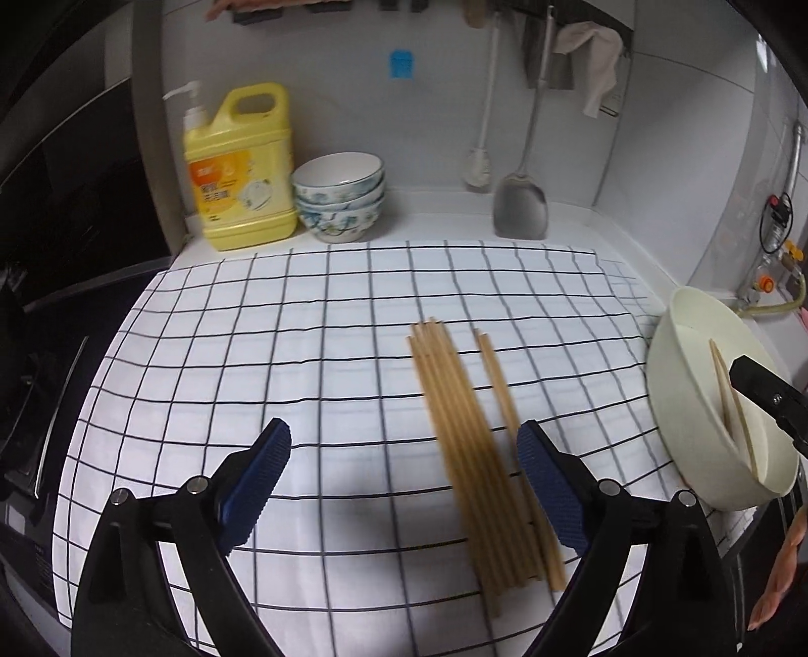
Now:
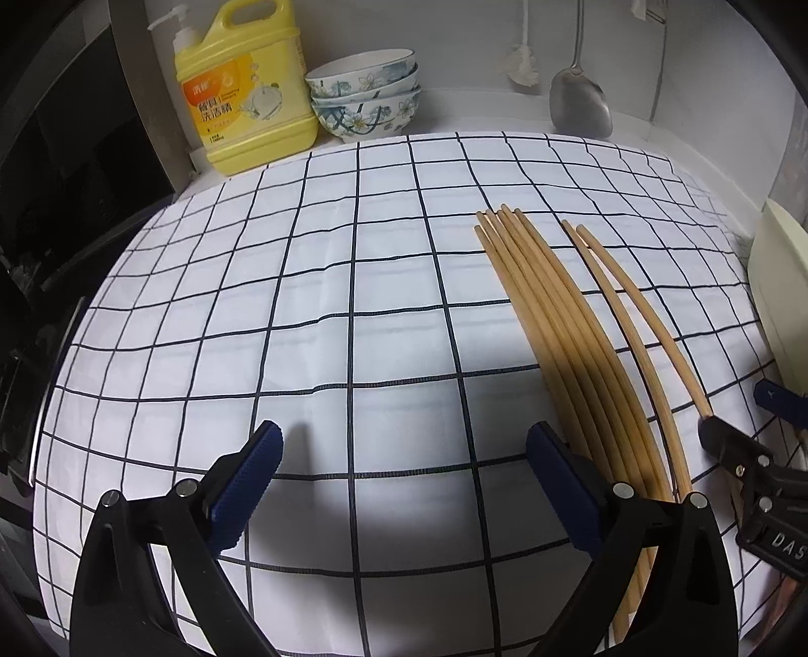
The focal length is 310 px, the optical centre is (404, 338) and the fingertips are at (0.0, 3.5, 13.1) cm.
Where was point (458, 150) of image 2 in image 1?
[406, 261]
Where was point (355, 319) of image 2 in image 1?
[322, 403]
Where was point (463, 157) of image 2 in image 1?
[409, 267]
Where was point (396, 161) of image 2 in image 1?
[357, 269]
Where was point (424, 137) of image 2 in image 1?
[381, 245]
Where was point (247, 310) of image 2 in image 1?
[247, 387]
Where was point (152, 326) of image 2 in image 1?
[169, 385]
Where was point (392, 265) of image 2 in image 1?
[347, 365]
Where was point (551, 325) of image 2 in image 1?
[448, 414]
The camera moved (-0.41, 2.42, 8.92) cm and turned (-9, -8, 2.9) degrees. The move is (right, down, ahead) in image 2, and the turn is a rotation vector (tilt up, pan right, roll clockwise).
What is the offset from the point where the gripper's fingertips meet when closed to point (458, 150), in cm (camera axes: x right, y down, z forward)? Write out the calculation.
In image 1: (406, 261)
Lens distortion: too large to triangulate
Estimated depth ≈ 23.7 cm
Right of the camera ≈ 4.8 cm
Down from the camera ≈ -16.6 cm
From the fingertips = (right, down, depth) - fingertips = (4.8, -16.6, 23.7) - (0.0, 3.5, 13.1) = (4.8, -20.1, 10.6) cm
If I closed now, would that point be between the fingertips? no
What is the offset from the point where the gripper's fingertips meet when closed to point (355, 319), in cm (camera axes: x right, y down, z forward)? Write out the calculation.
In image 1: (322, 403)
Lens distortion: too large to triangulate
Estimated depth ≈ 15.2 cm
Right of the camera = (x - centre x) * depth / focal length = (355 - 404) * 15.2 / 310 = -2.4 cm
Down from the camera = (y - centre y) * depth / focal length = (319 - 338) * 15.2 / 310 = -0.9 cm
From the fingertips = (right, down, depth) - fingertips = (-2.4, -0.9, 15.2) - (0.0, 3.5, 13.1) = (-2.4, -4.4, 2.1) cm
If I closed now, would that point be between the fingertips? no
